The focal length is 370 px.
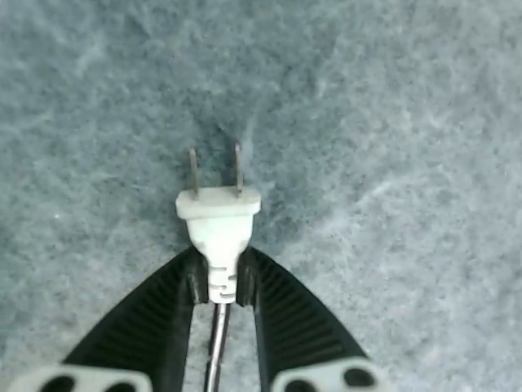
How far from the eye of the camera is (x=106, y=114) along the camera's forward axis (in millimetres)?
123

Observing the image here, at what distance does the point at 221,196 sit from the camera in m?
0.12

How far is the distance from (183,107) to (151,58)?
1.8cm

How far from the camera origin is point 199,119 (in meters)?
0.13

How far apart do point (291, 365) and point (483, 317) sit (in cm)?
12.2

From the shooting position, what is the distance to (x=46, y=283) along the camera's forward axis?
140 millimetres

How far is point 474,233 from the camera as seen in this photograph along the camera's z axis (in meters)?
0.15

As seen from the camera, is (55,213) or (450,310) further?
(450,310)

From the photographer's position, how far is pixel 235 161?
5.16 inches

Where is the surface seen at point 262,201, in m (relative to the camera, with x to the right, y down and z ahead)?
(0.002, 0.003, 0.137)

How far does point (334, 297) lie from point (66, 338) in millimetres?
109

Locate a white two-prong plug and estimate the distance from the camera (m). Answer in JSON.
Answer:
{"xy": [220, 215], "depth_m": 0.118}

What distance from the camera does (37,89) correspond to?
0.12 meters

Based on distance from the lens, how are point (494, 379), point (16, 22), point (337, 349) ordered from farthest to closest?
point (494, 379) → point (16, 22) → point (337, 349)

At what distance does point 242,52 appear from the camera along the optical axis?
12.0 centimetres

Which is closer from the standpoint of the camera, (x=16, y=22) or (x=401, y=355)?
(x=16, y=22)

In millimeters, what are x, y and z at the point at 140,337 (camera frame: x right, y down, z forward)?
(-27, 34, 88)

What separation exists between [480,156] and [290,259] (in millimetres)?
81
